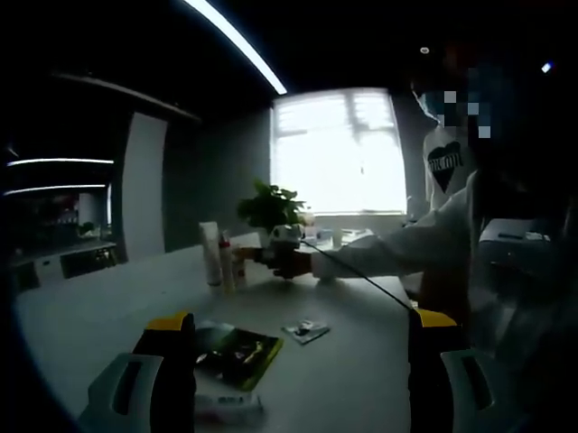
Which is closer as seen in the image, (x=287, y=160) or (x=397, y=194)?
(x=397, y=194)

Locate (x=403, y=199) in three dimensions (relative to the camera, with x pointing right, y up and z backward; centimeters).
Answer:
(129.2, 32.8, -204.4)

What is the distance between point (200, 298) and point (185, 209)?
3042mm

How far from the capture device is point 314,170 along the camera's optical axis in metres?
2.359

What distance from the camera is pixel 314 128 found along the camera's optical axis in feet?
7.522

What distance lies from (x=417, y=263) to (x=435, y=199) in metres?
0.315

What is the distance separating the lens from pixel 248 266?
711mm

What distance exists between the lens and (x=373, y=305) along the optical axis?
36.1cm

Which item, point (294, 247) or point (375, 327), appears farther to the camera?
point (294, 247)

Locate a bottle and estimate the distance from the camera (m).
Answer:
[226, 271], 0.464 m

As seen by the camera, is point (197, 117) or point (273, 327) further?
point (197, 117)

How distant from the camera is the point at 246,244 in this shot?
1233 mm

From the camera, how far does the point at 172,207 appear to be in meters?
2.727

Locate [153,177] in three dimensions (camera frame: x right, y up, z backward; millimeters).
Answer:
(-2188, 761, -2255)

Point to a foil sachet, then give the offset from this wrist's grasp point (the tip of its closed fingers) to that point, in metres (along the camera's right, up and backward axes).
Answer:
(305, 331), offset (0.019, -0.130, -0.171)

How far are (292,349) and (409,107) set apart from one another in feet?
9.169

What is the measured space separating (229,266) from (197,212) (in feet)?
9.171

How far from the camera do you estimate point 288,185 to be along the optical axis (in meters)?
2.482

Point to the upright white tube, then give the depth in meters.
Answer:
(209,264), 0.437 meters

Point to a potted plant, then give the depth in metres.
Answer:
[271, 207], 0.964 metres

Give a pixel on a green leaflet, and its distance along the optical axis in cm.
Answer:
(237,348), 24.1 cm

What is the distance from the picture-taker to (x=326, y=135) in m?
2.264
